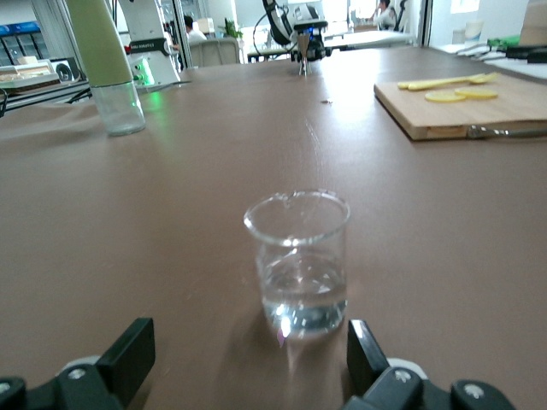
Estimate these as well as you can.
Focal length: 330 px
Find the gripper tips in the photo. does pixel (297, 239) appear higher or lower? higher
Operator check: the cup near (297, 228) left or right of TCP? right
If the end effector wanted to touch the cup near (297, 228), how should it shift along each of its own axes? right by 28 millimeters, then up by 33 millimeters, then forward by 92 millimeters
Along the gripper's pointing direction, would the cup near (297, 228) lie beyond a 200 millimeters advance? nope
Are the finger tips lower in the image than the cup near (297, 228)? yep
